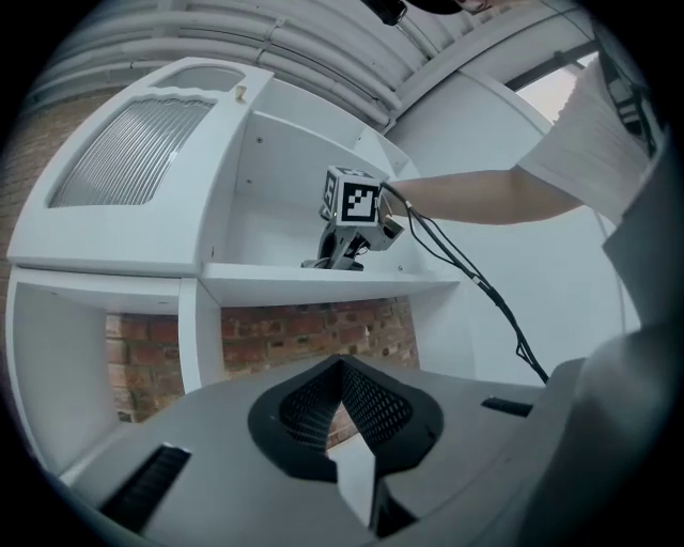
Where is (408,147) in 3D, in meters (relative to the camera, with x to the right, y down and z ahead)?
(0.521, -0.977, 1.018)

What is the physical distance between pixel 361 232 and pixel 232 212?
1.209 feet

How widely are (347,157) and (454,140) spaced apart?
99.8 cm

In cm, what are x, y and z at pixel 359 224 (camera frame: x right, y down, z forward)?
(2.5, -6.7, 21.6)

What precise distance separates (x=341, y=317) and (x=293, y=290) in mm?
371

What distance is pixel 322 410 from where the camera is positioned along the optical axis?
7.8 centimetres

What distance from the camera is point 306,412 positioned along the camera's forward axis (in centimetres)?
6.5

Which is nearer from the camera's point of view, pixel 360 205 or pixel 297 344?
pixel 360 205

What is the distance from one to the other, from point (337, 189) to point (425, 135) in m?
1.315

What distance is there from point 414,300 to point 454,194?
22.21 inches

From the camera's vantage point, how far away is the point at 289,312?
46.3cm

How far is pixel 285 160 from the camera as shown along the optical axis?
33.2 cm

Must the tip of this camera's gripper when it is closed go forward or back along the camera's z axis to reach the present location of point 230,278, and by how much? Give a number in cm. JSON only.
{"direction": "forward", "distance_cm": 2.5}

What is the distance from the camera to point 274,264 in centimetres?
40.9

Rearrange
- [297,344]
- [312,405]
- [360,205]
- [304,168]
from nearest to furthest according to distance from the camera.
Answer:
[312,405], [360,205], [304,168], [297,344]

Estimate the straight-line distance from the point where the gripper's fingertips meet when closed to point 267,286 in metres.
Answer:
0.131

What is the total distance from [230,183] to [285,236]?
216 millimetres

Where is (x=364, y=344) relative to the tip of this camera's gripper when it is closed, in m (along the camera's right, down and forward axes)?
(0.082, 0.224, 0.482)

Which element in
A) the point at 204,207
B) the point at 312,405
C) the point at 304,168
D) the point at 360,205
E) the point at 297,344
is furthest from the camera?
the point at 297,344

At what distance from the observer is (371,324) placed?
63.9 cm

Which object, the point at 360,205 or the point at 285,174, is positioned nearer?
the point at 360,205

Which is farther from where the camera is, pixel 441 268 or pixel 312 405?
pixel 441 268

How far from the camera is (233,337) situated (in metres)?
0.354

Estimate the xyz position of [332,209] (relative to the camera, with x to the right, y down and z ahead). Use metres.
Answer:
(-0.012, -0.087, 0.212)

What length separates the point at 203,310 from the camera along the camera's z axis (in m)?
0.137

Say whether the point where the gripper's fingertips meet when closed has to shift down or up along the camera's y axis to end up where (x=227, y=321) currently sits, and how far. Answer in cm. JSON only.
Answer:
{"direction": "down", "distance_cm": 7.0}

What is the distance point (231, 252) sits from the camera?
0.349 metres
